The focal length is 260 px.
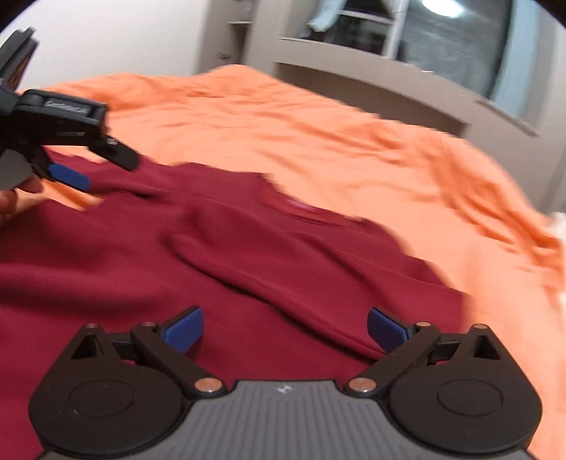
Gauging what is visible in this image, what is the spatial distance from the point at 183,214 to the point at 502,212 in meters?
0.710

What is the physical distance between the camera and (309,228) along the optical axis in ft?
1.009

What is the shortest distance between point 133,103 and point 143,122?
0.211 metres

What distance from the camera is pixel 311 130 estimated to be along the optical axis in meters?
0.733

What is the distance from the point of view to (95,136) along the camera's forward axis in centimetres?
13.9

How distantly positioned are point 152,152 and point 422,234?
51.5 cm

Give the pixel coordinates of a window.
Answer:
[442,39]

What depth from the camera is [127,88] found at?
640 millimetres

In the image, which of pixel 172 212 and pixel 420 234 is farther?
pixel 420 234

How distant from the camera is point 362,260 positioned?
0.935 feet

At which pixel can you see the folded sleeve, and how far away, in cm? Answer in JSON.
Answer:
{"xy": [268, 269], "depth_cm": 24.6}

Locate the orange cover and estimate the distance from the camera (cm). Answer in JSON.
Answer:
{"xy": [318, 124], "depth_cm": 76.0}

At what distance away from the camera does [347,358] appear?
0.188 m

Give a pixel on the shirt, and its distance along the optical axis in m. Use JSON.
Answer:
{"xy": [176, 265], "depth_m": 0.236}

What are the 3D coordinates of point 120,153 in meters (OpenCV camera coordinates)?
(-0.118, -0.067, 0.152)

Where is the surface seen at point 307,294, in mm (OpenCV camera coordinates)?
(19, 42, 230)

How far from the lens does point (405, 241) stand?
0.370m

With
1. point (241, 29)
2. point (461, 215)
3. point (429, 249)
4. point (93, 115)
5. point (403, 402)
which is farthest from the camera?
point (241, 29)

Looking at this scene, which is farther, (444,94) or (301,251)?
(444,94)

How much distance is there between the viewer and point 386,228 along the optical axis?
13.92 inches

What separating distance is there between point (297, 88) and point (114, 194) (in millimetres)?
1005
